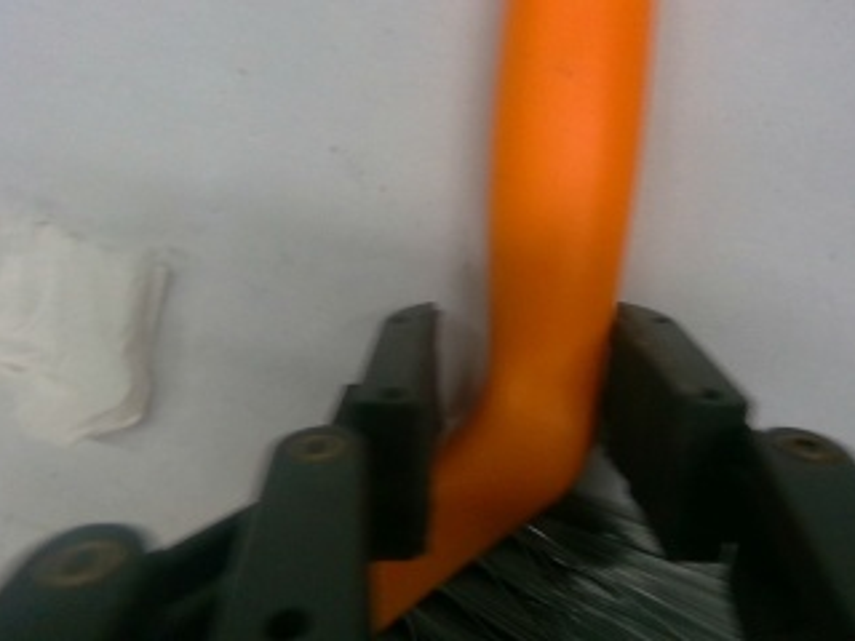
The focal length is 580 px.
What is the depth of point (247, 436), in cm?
11.1
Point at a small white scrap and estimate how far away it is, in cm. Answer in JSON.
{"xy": [33, 311], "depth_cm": 10.5}
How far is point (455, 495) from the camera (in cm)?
8.7
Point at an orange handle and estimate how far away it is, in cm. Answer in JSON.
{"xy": [578, 41], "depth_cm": 8.3}
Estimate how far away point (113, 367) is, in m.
0.105
